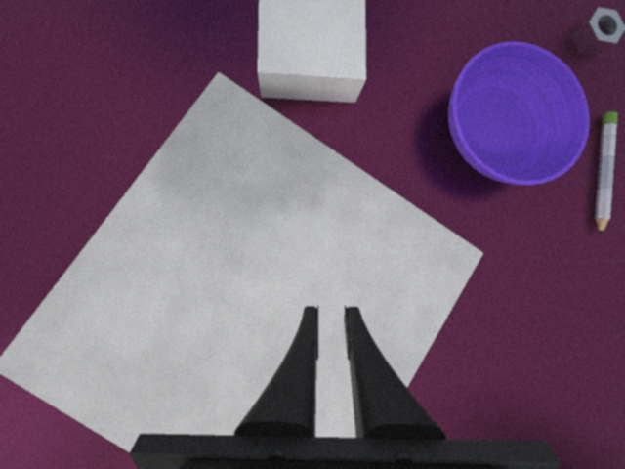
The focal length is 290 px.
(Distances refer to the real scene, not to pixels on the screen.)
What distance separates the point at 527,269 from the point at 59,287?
0.367 m

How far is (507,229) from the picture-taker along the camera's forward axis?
25.7cm

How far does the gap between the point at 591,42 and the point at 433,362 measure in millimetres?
326

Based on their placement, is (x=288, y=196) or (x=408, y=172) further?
(x=408, y=172)

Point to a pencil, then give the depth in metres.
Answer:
(605,169), 0.263 metres

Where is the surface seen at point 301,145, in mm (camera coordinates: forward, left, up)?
(218, 9, 68)

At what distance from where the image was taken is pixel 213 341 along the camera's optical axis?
0.659 feet

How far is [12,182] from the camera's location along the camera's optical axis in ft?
0.719

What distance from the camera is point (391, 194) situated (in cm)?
22.2

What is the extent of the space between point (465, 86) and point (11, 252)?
38.5 cm

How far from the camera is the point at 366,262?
216mm

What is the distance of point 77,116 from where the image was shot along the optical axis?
0.747 feet

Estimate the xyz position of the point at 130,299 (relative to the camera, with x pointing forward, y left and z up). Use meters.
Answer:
(0.198, 0.125, -0.045)

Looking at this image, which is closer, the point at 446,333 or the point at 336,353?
the point at 336,353

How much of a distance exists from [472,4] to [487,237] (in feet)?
0.722

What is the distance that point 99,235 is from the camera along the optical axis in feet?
0.652

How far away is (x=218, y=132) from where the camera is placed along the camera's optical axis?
0.212 meters

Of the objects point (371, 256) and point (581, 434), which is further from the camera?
point (581, 434)

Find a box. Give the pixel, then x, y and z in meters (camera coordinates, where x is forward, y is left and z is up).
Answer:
(235, 280), at (0.206, 0.055, -0.033)

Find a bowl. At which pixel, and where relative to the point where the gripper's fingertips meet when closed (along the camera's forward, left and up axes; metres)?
(519, 114), offset (0.119, -0.179, 0.148)
